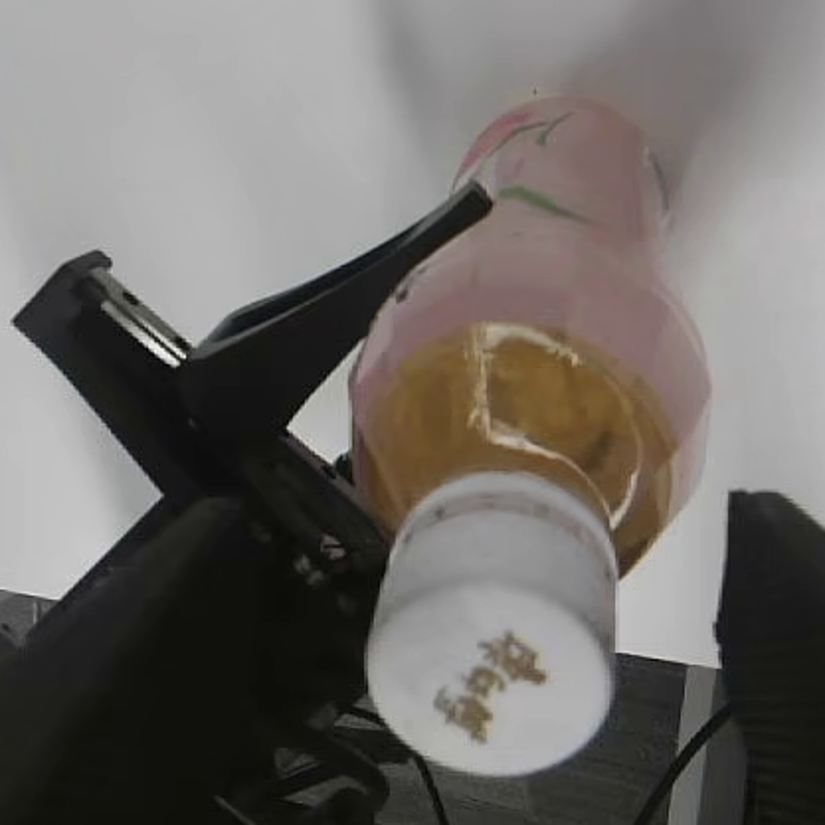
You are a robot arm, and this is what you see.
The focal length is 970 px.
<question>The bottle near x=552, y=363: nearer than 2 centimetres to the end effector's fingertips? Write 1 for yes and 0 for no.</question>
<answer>0</answer>
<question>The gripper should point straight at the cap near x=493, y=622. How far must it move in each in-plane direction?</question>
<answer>Right by 0.1 centimetres and down by 0.3 centimetres</answer>
